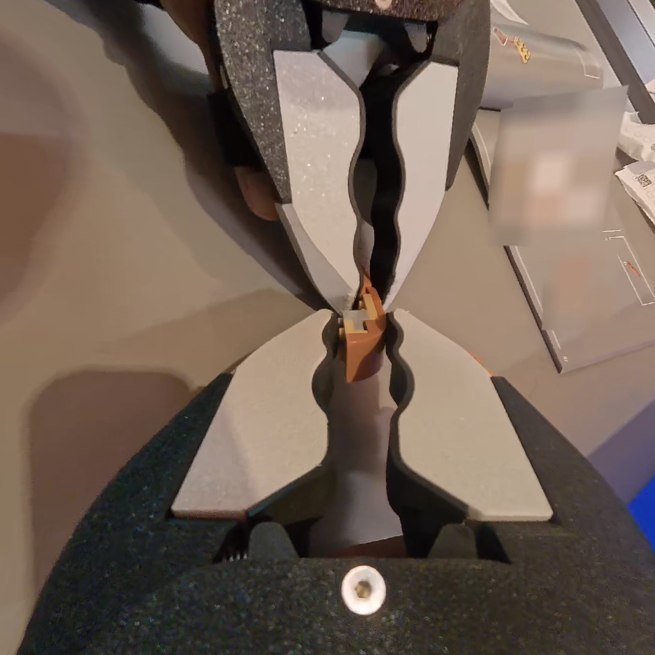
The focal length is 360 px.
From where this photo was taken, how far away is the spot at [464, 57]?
approximately 12.6 cm

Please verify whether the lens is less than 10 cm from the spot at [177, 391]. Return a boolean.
false

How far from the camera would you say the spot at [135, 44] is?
approximately 19.1 cm

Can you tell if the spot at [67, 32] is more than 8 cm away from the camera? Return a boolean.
true

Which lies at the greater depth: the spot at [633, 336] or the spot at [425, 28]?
the spot at [633, 336]

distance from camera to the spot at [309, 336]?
approximately 11.1 cm

